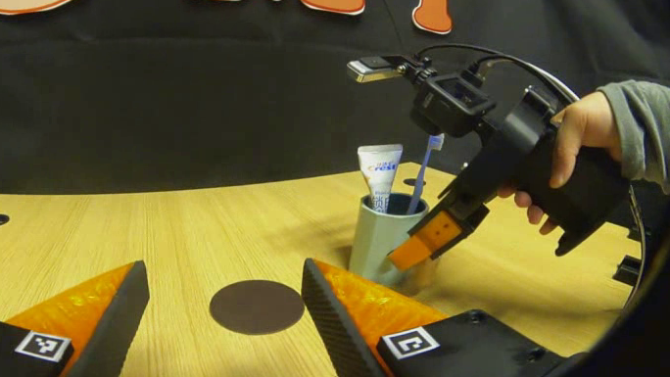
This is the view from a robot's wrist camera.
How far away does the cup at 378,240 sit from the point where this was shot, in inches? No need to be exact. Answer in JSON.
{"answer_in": 14}
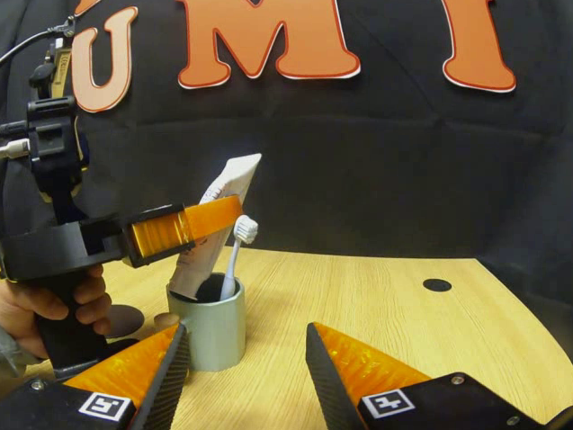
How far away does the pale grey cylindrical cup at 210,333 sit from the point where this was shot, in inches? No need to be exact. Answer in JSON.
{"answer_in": 9}
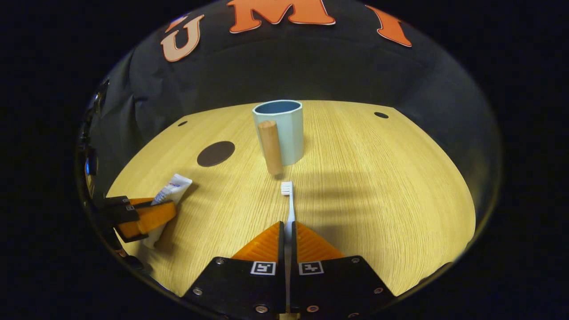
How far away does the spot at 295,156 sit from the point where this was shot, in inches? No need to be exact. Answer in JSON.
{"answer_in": 9}
